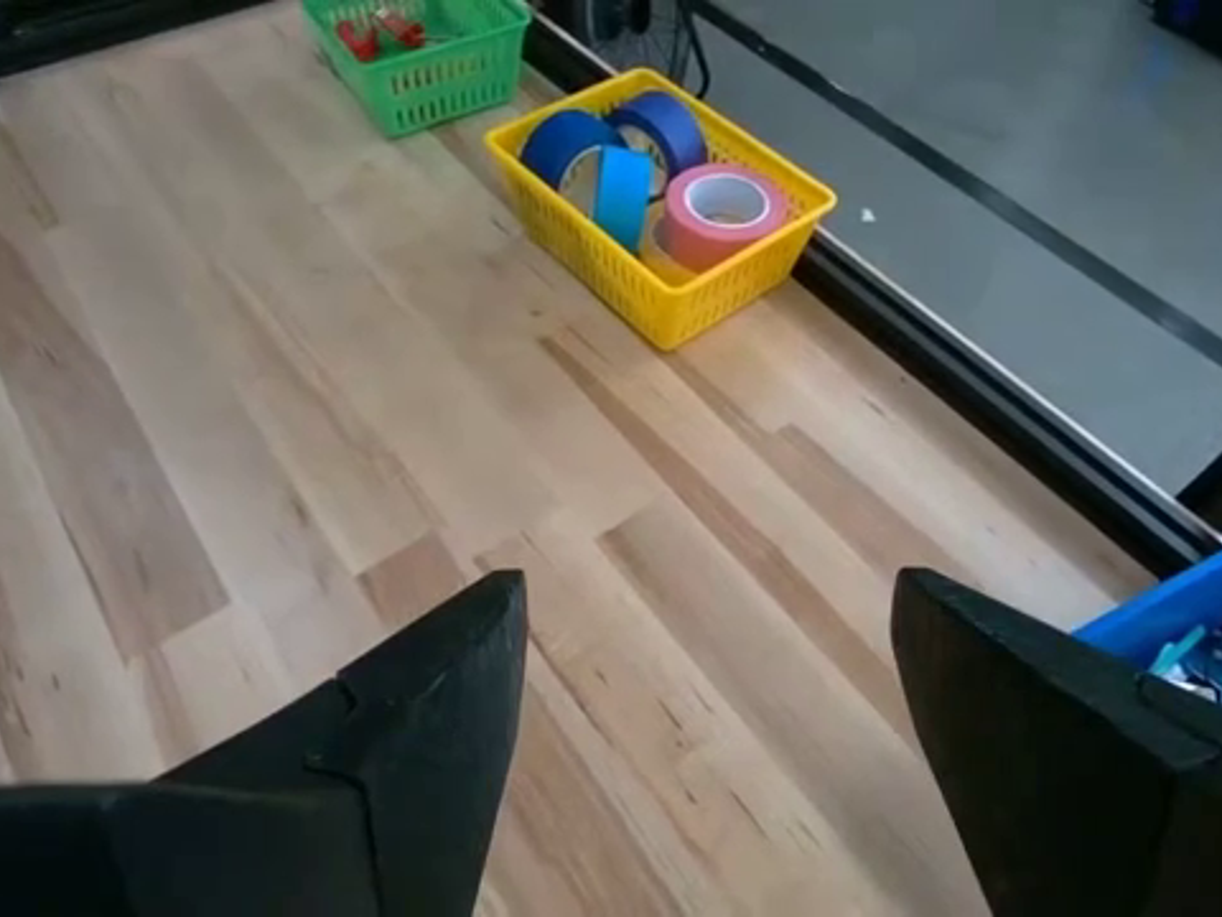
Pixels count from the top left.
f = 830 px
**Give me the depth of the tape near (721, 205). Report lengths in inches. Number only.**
16.4

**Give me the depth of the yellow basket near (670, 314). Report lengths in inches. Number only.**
15.0

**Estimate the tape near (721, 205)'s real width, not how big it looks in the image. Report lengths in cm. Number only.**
6.1

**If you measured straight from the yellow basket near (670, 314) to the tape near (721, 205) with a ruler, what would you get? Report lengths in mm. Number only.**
76

